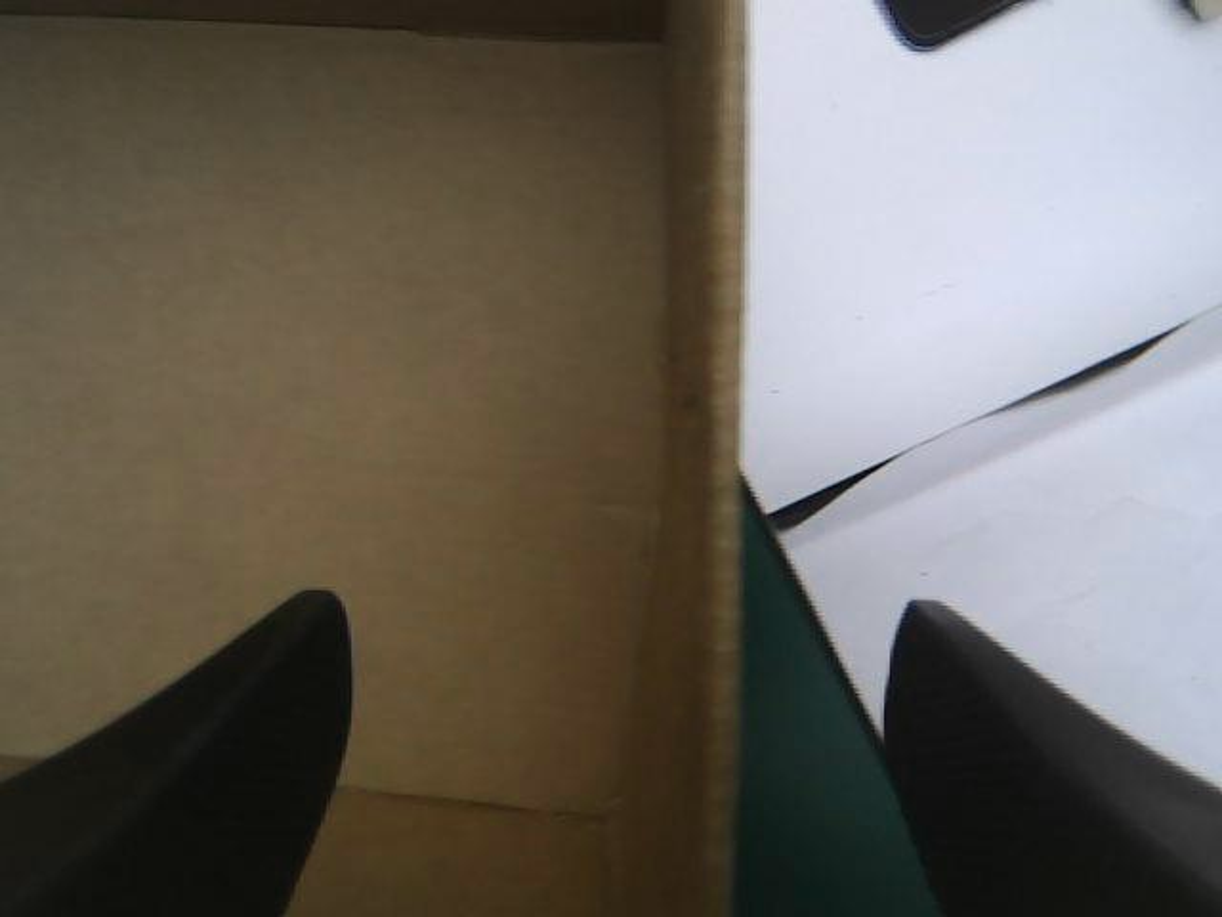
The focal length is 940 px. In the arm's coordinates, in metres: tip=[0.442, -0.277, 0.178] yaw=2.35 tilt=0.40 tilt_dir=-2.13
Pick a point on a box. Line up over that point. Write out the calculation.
Box: pixel (371, 281)
Where the gripper would land: (654, 562)
Gap right in the image: about -0.070 m
Gap up in the image: about 0.067 m
Image right, in the arm's axes = (cos(yaw), sin(yaw)) = (cos(2.35), sin(2.35)) = (-0.703, 0.711)
Image up, in the arm's axes = (-sin(yaw), cos(yaw)) = (-0.711, -0.703)
Move = gap right * image right + gap up * image up = -0.070 * (-0.703, 0.711) + 0.067 * (-0.711, -0.703) = (0.002, -0.097) m
New position = tip + move = (0.442, -0.277) + (0.002, -0.097) = (0.444, -0.374) m
Distance to move = sqrt(0.002^2 + (-0.097)^2) = 0.097 m
Lined up already (within 0.02 m)? 0.097 >= 0.02, so no
